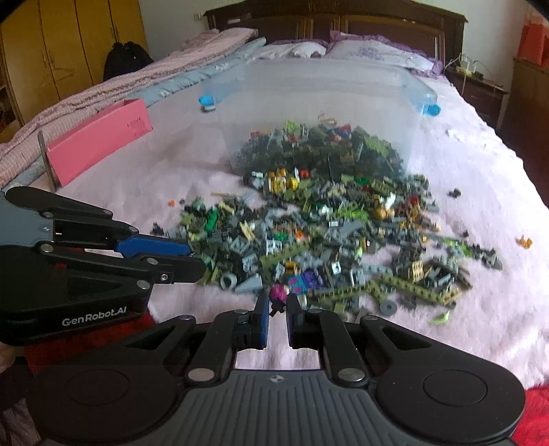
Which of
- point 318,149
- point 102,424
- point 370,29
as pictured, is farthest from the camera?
point 370,29

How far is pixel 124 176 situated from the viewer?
15.97 inches

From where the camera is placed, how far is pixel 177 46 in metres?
1.924

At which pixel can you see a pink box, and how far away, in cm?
[100, 144], 47.4 cm

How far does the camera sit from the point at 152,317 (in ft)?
0.687

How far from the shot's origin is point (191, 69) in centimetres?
111.3

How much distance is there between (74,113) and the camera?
625mm

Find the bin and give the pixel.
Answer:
(319,89)

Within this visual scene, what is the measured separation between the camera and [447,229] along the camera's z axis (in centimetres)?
25.5

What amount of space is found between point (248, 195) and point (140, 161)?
0.284 m

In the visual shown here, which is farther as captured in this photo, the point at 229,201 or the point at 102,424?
the point at 229,201

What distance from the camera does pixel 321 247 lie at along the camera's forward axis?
246 mm

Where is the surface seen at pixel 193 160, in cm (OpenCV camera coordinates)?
(-14.4, -13.7, 40.6)

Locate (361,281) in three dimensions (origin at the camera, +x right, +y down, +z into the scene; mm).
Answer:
(75, 37, 217)

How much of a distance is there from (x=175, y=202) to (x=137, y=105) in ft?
1.291

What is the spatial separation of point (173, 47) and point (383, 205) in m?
2.846

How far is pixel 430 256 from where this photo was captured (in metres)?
0.232

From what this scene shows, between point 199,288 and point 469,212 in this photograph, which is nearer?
point 199,288

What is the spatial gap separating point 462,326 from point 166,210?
0.361 meters
